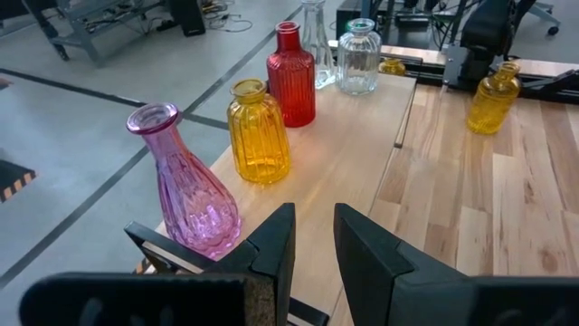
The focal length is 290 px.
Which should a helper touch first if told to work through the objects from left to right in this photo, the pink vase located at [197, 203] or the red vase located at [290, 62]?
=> The pink vase.
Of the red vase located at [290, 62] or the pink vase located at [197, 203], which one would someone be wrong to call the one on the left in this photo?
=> The red vase.
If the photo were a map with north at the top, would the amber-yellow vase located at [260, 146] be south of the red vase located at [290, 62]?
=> Yes.
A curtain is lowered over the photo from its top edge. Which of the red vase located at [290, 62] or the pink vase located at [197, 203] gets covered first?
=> The red vase.
